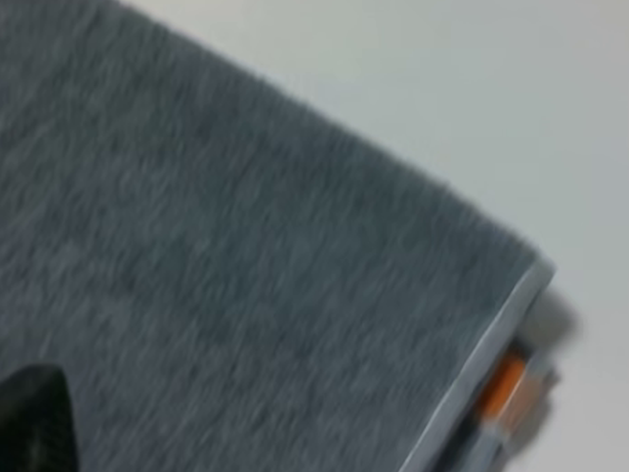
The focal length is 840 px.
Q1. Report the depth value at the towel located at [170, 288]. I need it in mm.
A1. The camera is 218 mm from the towel located at [170, 288].

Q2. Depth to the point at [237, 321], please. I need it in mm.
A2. Its depth is about 215 mm.

